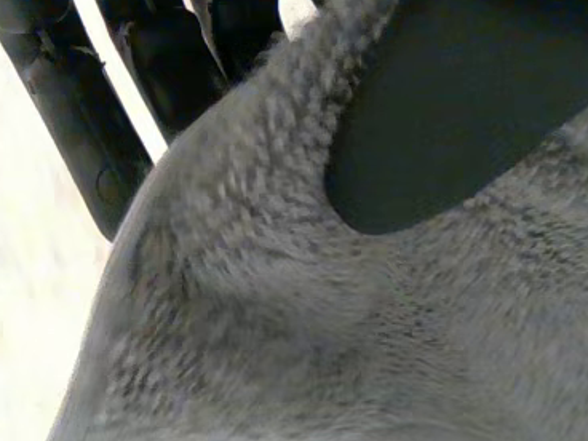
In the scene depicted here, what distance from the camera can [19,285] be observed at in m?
0.624

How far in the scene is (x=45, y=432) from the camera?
624mm

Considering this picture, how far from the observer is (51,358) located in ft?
2.061

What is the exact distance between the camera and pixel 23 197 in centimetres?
62.9

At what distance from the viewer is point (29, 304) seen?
625 millimetres

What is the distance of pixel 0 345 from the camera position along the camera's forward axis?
0.617 m
